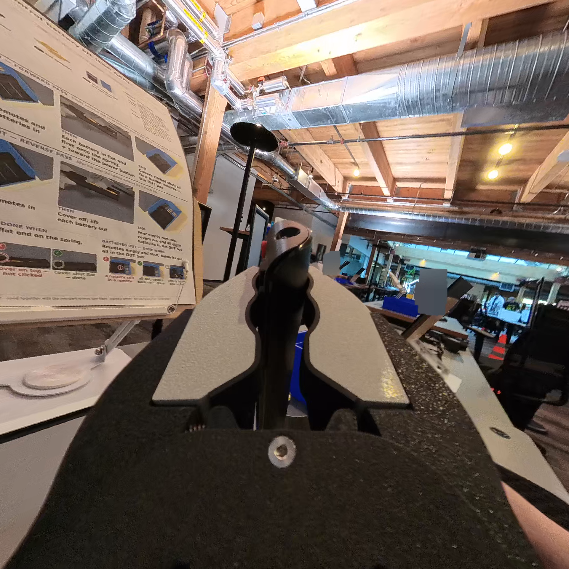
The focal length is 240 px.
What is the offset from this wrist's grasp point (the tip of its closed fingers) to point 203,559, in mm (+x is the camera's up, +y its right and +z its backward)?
(-50, -12, 107)

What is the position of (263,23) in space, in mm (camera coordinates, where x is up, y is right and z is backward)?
(2643, -209, -2418)

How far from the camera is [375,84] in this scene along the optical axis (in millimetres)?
2200

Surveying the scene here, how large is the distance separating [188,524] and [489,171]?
243.20 inches

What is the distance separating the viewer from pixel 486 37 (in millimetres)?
2282

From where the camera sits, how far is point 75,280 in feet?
0.924

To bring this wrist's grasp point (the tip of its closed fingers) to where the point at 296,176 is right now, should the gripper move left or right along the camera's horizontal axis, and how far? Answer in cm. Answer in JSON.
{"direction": "right", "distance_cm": 25.0}

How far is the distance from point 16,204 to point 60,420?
0.254 meters

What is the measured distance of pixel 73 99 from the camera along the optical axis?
314 mm

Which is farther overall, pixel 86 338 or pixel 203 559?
pixel 86 338

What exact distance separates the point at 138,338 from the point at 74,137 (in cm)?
214.7

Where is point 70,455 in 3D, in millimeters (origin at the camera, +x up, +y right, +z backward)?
(-37, -46, -51)

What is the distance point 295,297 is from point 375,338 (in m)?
0.040

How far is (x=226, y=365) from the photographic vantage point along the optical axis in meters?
0.072

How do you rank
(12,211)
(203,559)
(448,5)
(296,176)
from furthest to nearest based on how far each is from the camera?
(296,176)
(448,5)
(12,211)
(203,559)

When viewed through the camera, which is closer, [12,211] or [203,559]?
[203,559]

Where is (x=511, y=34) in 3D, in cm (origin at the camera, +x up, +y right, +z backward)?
(230.1, 209.1, -219.8)

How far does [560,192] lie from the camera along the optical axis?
4.546 meters

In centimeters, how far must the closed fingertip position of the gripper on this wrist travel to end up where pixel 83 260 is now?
28.7

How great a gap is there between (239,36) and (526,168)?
4888 millimetres

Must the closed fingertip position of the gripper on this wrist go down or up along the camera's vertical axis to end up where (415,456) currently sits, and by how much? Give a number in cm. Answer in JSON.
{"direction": "down", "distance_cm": 4.4}

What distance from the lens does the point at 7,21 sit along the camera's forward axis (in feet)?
0.937

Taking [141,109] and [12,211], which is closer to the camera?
[12,211]

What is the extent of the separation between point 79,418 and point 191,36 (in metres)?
3.932

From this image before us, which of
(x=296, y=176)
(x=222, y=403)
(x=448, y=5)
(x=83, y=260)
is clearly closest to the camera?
(x=222, y=403)

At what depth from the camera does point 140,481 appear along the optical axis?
45 millimetres

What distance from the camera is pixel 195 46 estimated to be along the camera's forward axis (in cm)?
286.5
